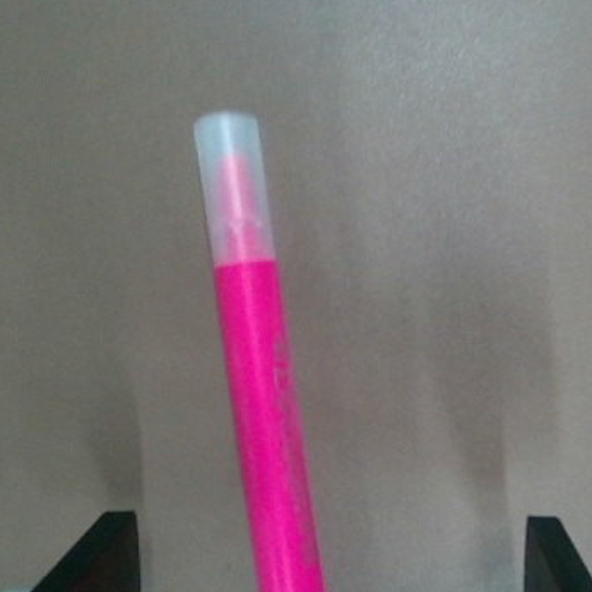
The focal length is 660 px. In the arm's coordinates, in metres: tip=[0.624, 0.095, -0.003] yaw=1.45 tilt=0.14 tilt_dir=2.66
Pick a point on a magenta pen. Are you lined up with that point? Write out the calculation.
Magenta pen: pixel (228, 136)
Where the gripper would land: (338, 530)
Error right in the picture ≈ -0.024 m
Error up in the picture ≈ 0.098 m
Picture right, in the arm's axes = (cos(yaw), sin(yaw)) = (cos(1.45), sin(1.45)) = (0.121, 0.993)
Picture up, in the arm's axes = (-sin(yaw), cos(yaw)) = (-0.993, 0.121)
Move = error right · picture right + error up · picture up = -0.024 · (0.121, 0.993) + 0.098 · (-0.993, 0.121) = (-0.100, -0.012) m
New position = tip + move = (0.624, 0.095) + (-0.100, -0.012) = (0.524, 0.083) m
Length of the move = √((-0.100)² + (-0.012)²) = 0.101 m
Lined up (within 0.02 m)? 0.101 ≥ 0.02, so no
